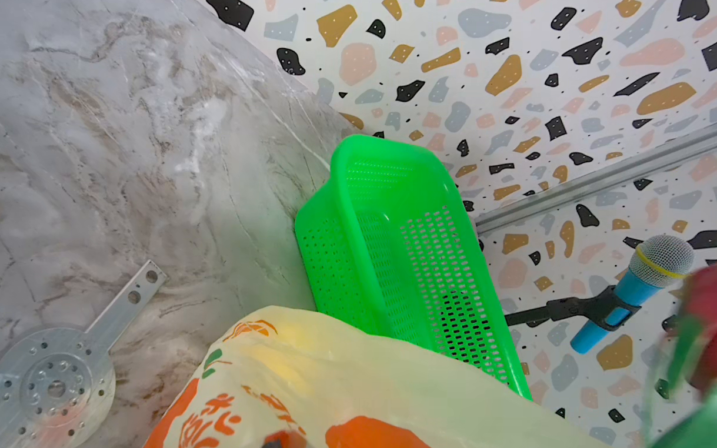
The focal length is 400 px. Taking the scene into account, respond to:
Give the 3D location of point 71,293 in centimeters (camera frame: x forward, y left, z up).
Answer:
(22.7, 18.7, -4.2)

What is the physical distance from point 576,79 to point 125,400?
66.2 cm

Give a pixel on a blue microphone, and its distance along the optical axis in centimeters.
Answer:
(637, 286), 52.8 centimeters

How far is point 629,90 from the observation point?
654 millimetres

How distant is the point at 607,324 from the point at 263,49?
1.793ft

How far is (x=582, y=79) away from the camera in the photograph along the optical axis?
62.5cm

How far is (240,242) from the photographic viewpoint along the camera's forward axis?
35.5cm

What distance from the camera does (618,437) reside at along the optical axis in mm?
701

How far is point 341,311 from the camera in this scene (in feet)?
1.217

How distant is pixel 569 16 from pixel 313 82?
0.316m

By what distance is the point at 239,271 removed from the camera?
343 millimetres

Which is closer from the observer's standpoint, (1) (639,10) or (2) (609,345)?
(1) (639,10)

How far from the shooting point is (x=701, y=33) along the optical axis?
585 mm

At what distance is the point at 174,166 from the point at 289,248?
13.9 cm

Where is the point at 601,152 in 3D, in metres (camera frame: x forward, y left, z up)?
(0.773, -0.405, 0.112)

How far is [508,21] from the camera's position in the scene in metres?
0.531

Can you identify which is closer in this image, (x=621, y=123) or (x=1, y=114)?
(x=1, y=114)
